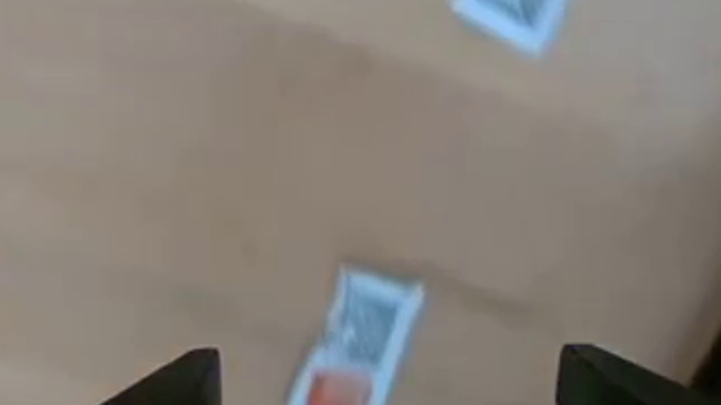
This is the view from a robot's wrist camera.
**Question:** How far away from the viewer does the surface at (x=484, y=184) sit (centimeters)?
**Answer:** 24.1 cm

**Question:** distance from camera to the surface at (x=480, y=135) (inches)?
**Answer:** 9.3 in

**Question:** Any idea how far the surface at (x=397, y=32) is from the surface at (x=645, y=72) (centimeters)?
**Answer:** 8.0 cm

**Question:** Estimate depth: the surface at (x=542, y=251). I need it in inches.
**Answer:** 9.8 in

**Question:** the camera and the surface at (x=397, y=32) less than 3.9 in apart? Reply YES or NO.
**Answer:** NO

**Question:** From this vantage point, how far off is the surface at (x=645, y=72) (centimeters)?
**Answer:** 23.7 cm

